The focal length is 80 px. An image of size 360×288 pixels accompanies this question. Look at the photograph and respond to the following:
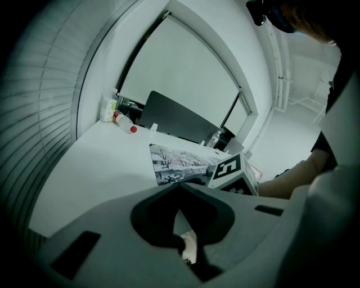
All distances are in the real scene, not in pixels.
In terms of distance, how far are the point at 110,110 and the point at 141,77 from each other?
1.186 feet

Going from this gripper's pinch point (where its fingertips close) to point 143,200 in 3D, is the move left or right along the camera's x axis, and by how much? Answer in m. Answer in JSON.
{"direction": "left", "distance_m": 0.037}

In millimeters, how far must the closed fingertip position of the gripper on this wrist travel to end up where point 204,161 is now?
453

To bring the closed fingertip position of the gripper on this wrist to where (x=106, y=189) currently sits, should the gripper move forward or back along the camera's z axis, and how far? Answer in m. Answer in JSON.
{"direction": "forward", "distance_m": 0.029}

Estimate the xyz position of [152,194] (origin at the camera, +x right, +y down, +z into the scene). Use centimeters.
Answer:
(-2.5, 4.8, 6.9)

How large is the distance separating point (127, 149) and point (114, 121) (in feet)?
0.912

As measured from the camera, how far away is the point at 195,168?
0.410 metres

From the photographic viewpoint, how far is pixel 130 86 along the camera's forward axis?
1.655 feet

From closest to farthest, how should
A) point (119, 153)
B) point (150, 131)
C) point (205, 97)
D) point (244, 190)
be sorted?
point (244, 190), point (119, 153), point (150, 131), point (205, 97)

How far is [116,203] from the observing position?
4.9 cm

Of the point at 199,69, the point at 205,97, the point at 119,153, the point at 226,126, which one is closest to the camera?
the point at 119,153

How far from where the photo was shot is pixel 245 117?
1552 mm

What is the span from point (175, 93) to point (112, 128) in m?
0.567

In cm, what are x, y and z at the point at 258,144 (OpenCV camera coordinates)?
(249.9, 6.5, 211.7)

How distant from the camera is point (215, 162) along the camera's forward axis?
62.3 cm

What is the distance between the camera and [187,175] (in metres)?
0.331

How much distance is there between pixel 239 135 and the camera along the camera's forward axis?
1.676 metres

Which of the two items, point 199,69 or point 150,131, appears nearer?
point 150,131

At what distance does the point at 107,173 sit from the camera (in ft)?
0.567

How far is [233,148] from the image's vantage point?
1.314 meters

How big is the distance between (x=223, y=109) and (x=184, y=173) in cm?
108.1

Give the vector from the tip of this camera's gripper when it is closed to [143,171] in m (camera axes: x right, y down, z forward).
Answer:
(-0.120, 0.037, 0.134)

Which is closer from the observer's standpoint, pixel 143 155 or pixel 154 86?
pixel 143 155

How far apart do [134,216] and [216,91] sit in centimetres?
111.6

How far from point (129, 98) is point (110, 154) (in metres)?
0.515

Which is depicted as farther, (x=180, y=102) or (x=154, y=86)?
(x=180, y=102)

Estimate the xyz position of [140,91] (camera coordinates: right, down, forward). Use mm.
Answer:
(-302, -388, 557)
